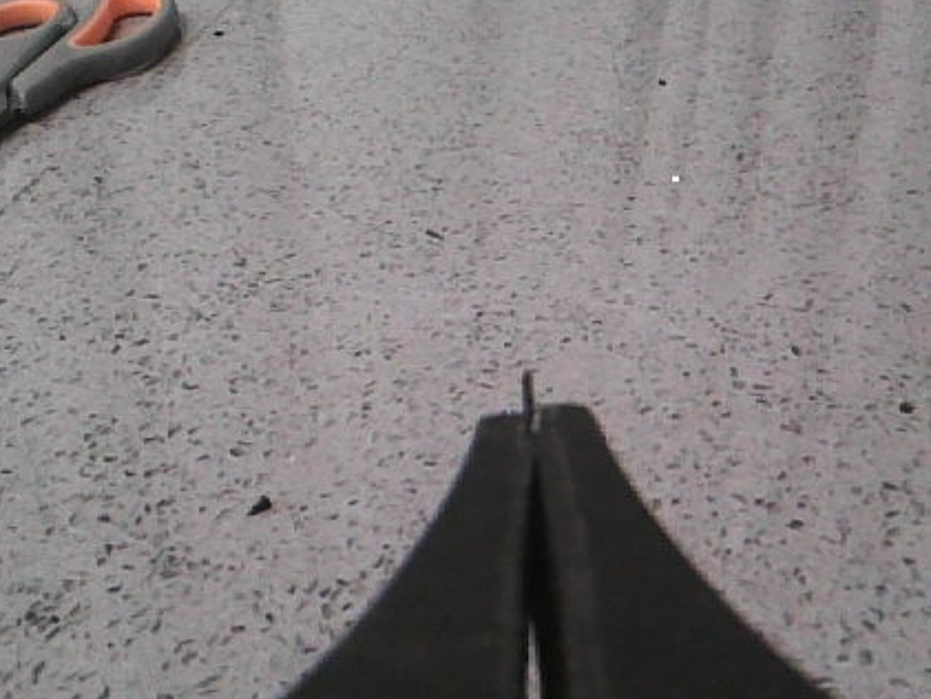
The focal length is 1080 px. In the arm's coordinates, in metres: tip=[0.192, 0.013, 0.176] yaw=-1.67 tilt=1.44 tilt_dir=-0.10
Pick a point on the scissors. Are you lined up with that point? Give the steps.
Scissors: pixel (12, 91)
Spot straight below the gripper: below the picture
Gap right in the picture ≈ -0.173 m
Gap up in the picture ≈ 0.248 m
Picture right, in the arm's axes = (cos(yaw), sin(yaw)) = (cos(-1.67), sin(-1.67)) = (-0.099, -0.995)
Picture up, in the arm's axes = (-sin(yaw), cos(yaw)) = (0.995, -0.099)
Move = gap right × picture right + gap up × picture up = -0.173 × (-0.099, -0.995) + 0.248 × (0.995, -0.099) = (0.264, 0.148) m
Target = tip + move = (0.192, 0.013) + (0.264, 0.148) = (0.456, 0.161) m
Length of the move = √(0.264² + 0.148²) = 0.303 m
Lined up (within 0.02 m)? 0.303 ≥ 0.02, so no
